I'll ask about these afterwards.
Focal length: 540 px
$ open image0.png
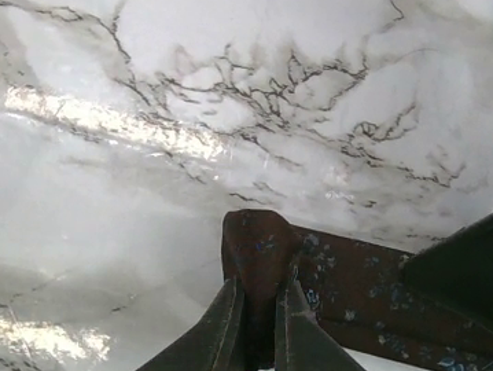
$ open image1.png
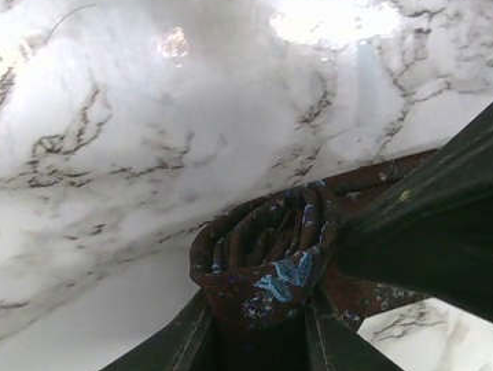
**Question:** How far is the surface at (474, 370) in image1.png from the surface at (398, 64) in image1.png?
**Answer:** 0.14 meters

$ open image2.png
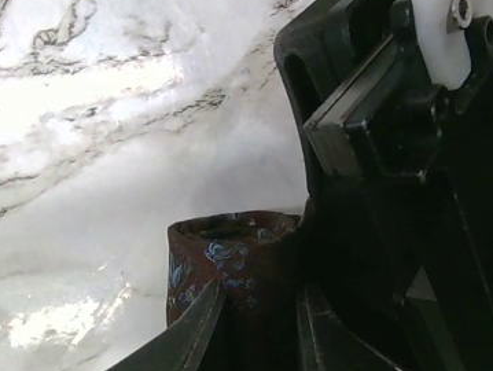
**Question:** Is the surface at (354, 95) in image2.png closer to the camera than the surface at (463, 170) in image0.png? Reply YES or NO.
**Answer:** YES

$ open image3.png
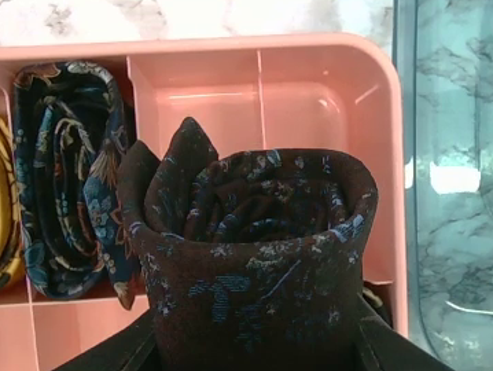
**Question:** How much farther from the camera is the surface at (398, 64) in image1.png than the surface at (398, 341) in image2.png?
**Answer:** 0.06 meters

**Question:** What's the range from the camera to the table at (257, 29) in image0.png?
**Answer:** 0.21 meters

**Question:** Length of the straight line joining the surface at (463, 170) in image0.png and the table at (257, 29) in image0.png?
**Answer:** 0.10 meters

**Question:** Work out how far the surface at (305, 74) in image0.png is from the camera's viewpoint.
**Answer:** 0.21 meters

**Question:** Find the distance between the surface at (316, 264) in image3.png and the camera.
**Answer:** 0.09 meters

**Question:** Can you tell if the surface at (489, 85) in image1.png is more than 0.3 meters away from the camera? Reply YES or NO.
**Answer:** NO

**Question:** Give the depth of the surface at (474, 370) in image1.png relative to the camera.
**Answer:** 0.24 meters

